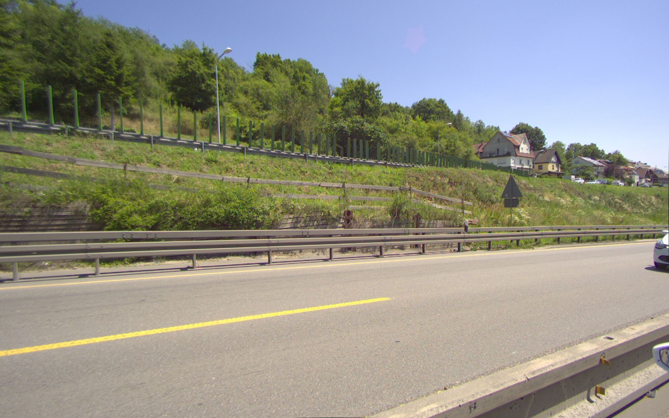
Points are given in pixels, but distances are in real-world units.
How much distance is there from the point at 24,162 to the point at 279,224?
23.8ft

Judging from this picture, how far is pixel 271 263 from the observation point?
30.5ft

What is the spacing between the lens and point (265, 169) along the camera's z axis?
1589 centimetres

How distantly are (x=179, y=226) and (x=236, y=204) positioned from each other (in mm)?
1720

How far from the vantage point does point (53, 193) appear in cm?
844

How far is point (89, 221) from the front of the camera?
885 cm

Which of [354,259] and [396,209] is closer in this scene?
[354,259]

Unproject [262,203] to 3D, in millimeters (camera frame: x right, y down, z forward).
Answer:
(-2491, -241, 11483)

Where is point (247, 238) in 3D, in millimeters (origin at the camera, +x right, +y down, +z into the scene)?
(-2896, 845, 11127)

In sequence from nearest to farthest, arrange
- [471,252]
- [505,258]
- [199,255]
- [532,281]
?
[532,281] < [199,255] < [505,258] < [471,252]

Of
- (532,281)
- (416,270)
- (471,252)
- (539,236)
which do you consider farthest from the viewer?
(539,236)

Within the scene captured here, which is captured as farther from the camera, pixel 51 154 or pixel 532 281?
pixel 51 154

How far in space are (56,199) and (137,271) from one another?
9.69ft

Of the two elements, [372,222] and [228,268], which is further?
[372,222]

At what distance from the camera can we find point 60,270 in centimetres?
778

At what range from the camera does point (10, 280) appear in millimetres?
6668

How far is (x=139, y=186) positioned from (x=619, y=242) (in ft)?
70.1

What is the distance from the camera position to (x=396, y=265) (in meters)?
9.22

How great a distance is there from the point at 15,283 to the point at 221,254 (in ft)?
15.6

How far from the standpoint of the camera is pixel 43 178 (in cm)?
908

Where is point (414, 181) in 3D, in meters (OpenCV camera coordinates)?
(5.19, -1.93, 23.04)

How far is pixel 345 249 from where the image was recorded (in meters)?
13.1

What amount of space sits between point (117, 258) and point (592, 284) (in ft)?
36.8
